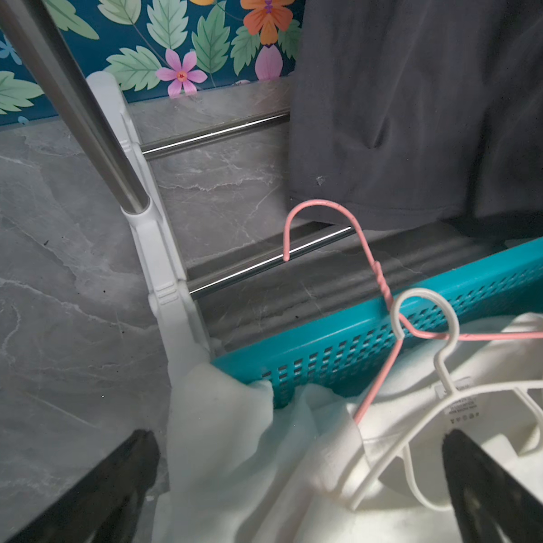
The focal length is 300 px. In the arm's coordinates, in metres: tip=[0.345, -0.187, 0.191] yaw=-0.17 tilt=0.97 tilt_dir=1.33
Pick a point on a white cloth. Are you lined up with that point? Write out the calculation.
White cloth: pixel (269, 470)
Spot straight below the gripper: (289, 446)
Offset right in the image ≈ -0.010 m
Offset up in the image ≈ -0.010 m
Image right, in the arm's axes = (cos(yaw), sin(yaw)) = (cos(-0.17), sin(-0.17)) = (0.986, -0.169)
Image up, in the arm's axes = (-sin(yaw), cos(yaw)) = (0.169, 0.986)
Move = offset right × image right + offset up × image up = -0.010 × (0.986, -0.169) + (-0.010) × (0.169, 0.986) = (-0.012, -0.008) m
New position = tip + move = (0.345, -0.187) + (-0.012, -0.008) = (0.333, -0.195) m
Length of the move = √((-0.012)² + (-0.008)²) = 0.014 m
Lined up (within 0.02 m)? 0.014 < 0.02, so yes
